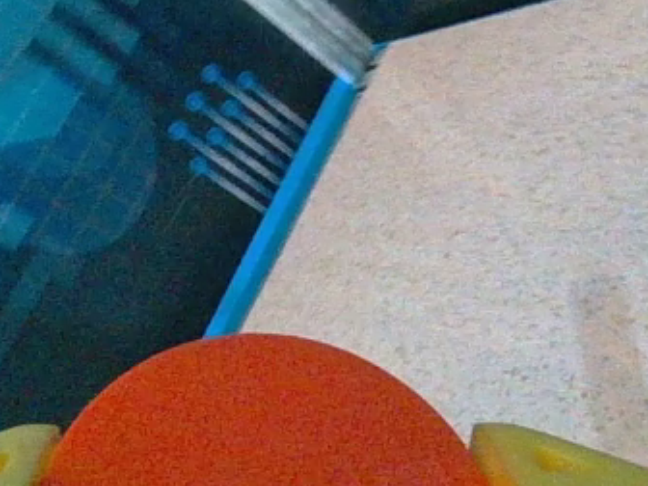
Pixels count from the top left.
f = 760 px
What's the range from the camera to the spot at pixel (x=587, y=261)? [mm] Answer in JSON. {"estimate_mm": 478}
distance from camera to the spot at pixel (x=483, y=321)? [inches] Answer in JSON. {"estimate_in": 20}
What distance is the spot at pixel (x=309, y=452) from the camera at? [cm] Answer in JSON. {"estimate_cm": 8}
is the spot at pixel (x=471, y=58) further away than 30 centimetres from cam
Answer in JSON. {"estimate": true}
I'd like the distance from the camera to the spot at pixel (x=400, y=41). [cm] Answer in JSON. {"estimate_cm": 80}
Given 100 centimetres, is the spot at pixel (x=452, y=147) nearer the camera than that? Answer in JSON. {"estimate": true}
